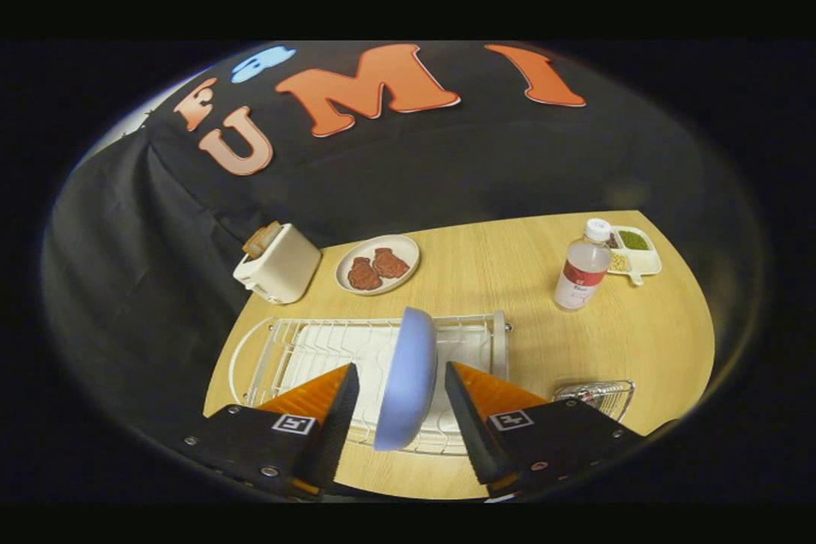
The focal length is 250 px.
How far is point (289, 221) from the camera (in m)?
0.685
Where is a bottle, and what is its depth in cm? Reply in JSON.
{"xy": [591, 255], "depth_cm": 21.1}
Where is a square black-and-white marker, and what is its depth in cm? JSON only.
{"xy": [292, 424], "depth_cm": 7.1}
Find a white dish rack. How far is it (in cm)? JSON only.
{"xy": [312, 346], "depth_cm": 44.9}
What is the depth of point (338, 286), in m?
0.540
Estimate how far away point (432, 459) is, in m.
0.253
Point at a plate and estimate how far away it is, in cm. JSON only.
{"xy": [403, 246], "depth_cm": 52.7}
